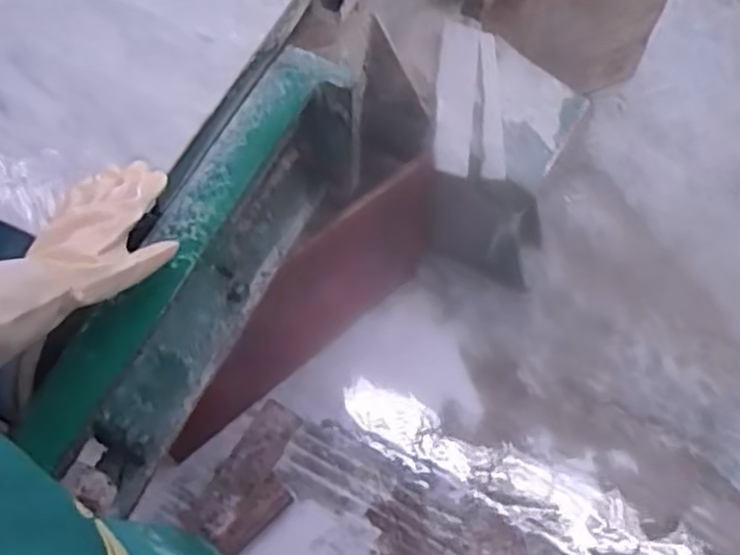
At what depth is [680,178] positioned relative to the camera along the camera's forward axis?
5.458ft

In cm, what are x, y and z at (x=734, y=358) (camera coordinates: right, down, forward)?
(75.7, 16.9, 147.5)

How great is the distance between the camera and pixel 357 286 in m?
1.247

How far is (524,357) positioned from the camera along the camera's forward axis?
1438 mm

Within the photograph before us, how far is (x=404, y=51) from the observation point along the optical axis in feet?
3.998

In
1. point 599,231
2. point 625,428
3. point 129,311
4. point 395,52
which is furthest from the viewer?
point 599,231

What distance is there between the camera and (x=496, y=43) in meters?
1.312

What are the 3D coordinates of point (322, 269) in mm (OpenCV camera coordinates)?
(-76, -13, 1161)

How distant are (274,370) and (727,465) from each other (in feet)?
2.898

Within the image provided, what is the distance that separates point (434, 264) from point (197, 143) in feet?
2.670

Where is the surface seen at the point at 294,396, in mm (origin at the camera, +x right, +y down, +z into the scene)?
(-145, 228, 1385)

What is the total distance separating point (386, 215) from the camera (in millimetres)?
1177

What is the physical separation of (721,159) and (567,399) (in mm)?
737

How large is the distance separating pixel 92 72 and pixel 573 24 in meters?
1.082

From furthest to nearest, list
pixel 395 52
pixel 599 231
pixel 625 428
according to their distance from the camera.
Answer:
pixel 599 231 → pixel 625 428 → pixel 395 52

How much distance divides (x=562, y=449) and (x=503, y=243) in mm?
412

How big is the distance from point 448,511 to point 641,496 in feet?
1.232

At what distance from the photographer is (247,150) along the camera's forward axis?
2.611 ft

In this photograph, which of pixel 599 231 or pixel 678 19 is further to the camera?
pixel 678 19

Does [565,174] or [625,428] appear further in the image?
[565,174]

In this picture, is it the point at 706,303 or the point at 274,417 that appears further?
the point at 706,303

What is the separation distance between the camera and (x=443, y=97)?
1.261 metres

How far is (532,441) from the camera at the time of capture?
1376 mm
